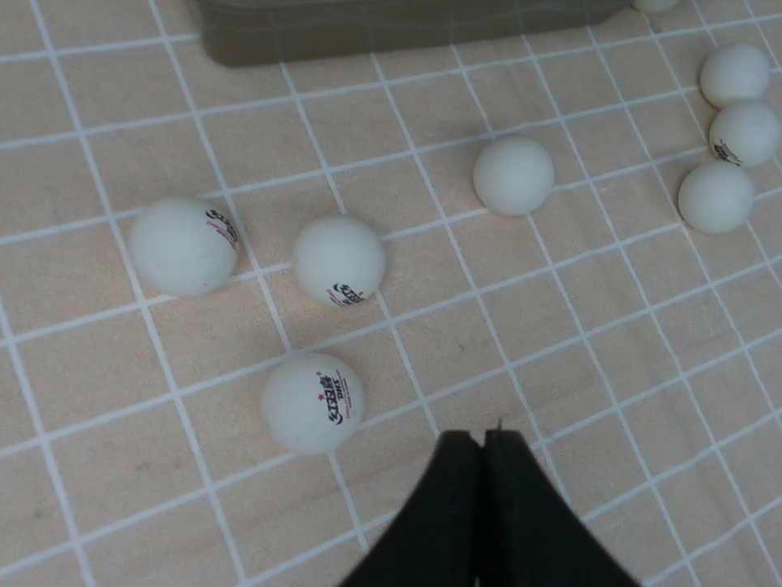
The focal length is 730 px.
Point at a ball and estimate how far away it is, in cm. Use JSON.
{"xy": [184, 233], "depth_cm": 28.0}
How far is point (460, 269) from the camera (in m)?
0.367
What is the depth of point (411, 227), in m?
0.363
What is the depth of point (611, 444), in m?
0.370
